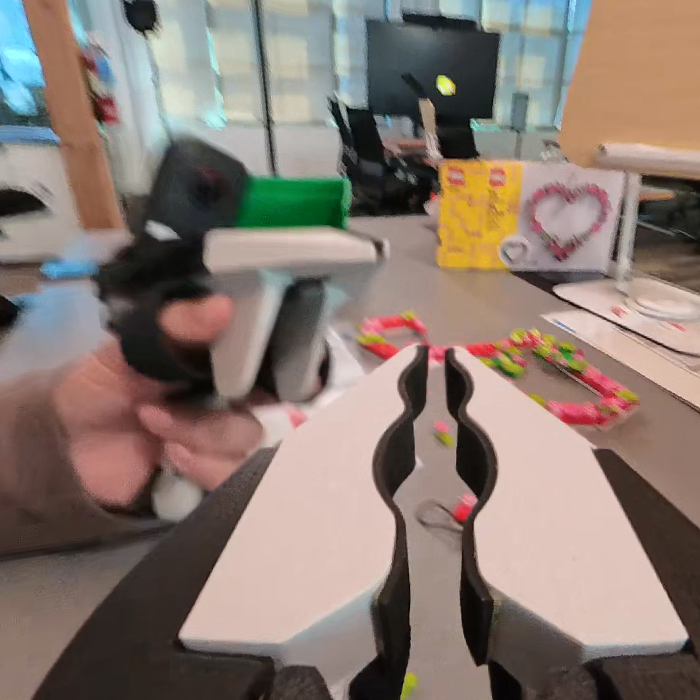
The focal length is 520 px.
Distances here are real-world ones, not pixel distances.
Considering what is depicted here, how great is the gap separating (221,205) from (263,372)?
0.111 meters

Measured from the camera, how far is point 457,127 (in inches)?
105.56

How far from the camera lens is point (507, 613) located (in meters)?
0.063

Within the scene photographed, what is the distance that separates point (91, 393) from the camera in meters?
0.243

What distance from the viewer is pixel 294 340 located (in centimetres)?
22.0

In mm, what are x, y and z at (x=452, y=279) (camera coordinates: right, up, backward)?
(141, 93, -694)

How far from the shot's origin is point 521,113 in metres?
4.813

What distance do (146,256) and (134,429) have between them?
8.3cm

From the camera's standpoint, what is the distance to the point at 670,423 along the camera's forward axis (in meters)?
0.346

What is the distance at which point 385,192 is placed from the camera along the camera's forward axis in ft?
12.816

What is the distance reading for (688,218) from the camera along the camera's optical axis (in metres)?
4.561

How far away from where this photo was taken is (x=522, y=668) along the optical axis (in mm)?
65

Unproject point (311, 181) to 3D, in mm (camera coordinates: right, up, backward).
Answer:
(-48, 255, -848)

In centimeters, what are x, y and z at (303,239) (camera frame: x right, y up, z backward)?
(-1.3, 3.6, -18.2)

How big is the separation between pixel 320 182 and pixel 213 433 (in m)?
0.680
